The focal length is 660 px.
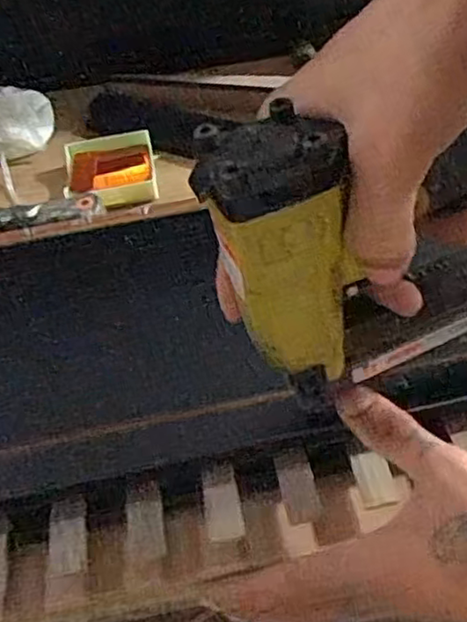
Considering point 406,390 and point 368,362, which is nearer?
point 368,362

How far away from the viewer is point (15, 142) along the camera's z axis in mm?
537

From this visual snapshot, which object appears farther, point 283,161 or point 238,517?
point 238,517

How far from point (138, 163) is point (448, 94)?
1.127 feet

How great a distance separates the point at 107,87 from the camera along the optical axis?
570mm

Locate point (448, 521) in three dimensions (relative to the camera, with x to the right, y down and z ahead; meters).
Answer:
(0.086, 0.083, 0.264)

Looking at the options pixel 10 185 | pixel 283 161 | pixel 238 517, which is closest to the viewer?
pixel 283 161

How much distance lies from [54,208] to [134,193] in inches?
2.42

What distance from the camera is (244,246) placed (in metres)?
0.22

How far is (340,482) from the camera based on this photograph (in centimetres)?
33.7

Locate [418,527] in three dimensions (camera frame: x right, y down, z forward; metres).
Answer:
(0.076, 0.088, 0.272)

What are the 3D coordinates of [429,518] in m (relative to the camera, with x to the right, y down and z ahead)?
(0.079, 0.084, 0.269)

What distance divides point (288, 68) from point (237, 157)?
0.44m

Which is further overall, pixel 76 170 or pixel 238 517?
pixel 76 170

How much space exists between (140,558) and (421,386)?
156 millimetres

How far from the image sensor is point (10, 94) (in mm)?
547

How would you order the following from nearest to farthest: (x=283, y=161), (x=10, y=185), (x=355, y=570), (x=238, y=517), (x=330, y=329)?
(x=283, y=161) < (x=330, y=329) < (x=355, y=570) < (x=238, y=517) < (x=10, y=185)

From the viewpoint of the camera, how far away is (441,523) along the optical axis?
265 millimetres

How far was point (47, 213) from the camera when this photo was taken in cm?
45.5

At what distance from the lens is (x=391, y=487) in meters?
0.32

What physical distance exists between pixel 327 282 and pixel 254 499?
0.477 ft

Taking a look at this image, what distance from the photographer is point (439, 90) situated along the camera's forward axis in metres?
0.20

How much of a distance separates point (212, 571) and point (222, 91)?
0.39 metres
